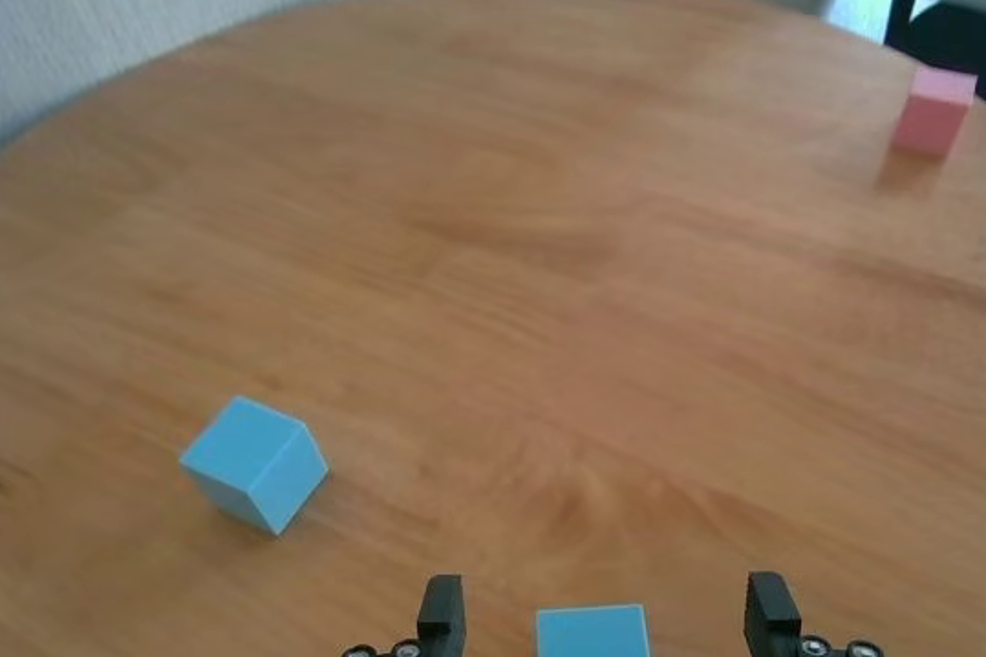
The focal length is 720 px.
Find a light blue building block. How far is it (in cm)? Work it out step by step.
Location: (258, 463)
Endpoints: (209, 424), (304, 498)
Span in the image = √((304 − 209)² + (498 − 424)²) = 120 px
True span ≈ 4.0 cm
Distance = focal length × true span / span in the image = 720 × 4.0 / 120 = 24.0 cm
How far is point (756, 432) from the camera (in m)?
0.274
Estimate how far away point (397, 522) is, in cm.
25.3
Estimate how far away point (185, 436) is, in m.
0.278
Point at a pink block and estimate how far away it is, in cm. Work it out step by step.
Location: (941, 97)
Endpoints: (907, 101), (963, 121)
Span in the image = √((963 − 907)² + (121 − 101)²) = 59 px
True span ≈ 2.9 cm
Distance = focal length × true span / span in the image = 720 × 2.9 / 59 = 35.4 cm
